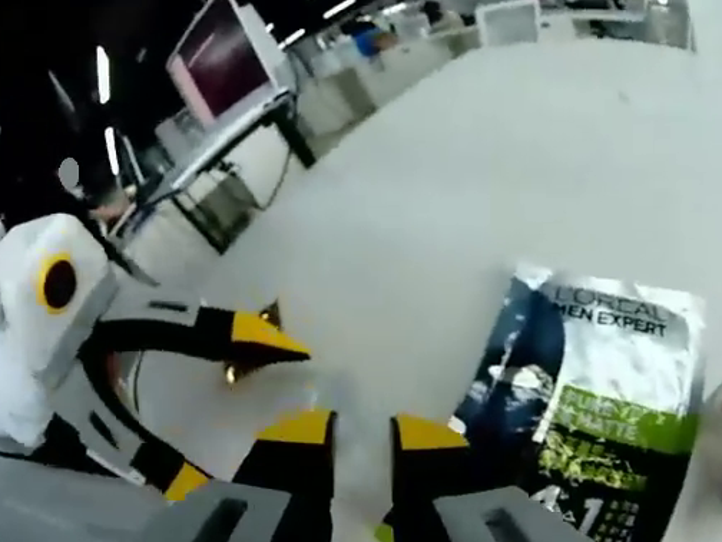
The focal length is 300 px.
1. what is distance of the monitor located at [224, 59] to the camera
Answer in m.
0.426 meters
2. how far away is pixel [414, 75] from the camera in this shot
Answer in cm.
214.9 centimeters
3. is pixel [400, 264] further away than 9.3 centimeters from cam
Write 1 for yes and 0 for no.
1
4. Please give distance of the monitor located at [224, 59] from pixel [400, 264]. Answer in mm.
531 millimeters
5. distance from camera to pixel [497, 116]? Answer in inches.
12.3 inches
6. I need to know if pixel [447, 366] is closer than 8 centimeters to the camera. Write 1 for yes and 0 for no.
0
